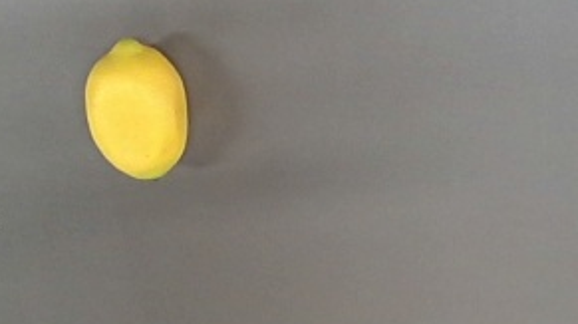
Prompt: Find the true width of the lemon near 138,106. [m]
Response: 0.062m

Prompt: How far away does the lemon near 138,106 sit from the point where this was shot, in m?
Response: 0.478m

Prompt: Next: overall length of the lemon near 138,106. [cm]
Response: 8.8cm

